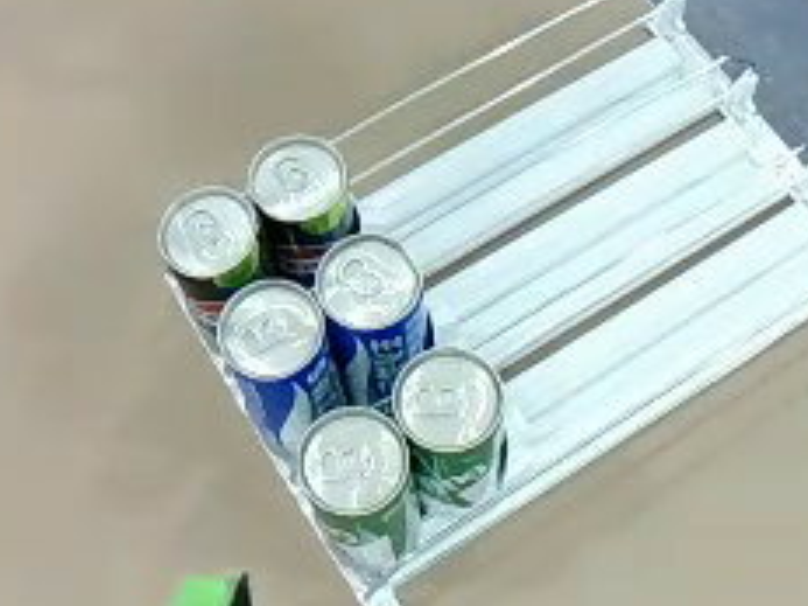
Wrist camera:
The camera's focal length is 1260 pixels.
(1) How wide is the green can @ x=449, y=404, so I know how far to open the claw?
Solution: The real width of the green can @ x=449, y=404 is roughly 0.045 m.
(2) Could you work out the distance between the green can @ x=449, y=404 and the blue-and-white can @ x=271, y=327?
Solution: The vector from the green can @ x=449, y=404 to the blue-and-white can @ x=271, y=327 has a length of 0.093 m.
